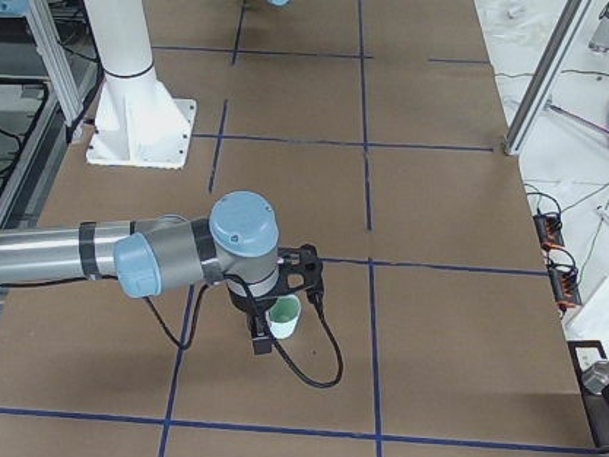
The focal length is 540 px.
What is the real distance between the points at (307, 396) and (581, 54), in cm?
164.9
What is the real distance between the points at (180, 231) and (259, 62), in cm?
122.6
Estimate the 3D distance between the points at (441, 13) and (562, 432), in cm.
145.8
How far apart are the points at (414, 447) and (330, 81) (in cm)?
110.6
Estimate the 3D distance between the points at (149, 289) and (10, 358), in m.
0.624
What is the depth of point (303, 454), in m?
0.987
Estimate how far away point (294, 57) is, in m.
1.701
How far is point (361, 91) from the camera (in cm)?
160.5
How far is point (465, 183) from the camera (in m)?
1.386
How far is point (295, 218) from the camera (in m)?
1.313
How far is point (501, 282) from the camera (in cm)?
121.0
